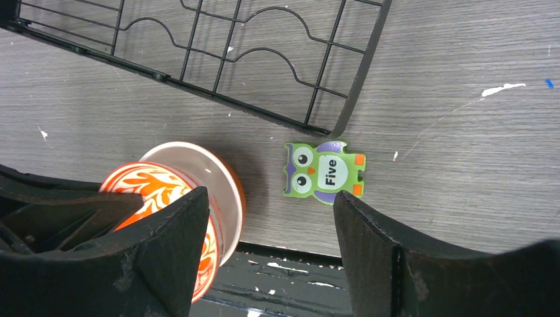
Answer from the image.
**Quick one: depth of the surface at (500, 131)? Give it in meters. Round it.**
0.22

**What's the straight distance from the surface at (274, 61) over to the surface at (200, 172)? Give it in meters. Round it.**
0.12

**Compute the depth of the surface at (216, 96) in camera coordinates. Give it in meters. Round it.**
0.29

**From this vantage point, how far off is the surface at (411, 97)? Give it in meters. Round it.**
0.23

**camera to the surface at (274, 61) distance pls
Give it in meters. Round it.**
0.27

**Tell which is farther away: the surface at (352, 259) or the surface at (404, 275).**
surface at (352, 259)

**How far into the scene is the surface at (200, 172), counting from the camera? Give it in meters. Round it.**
0.23

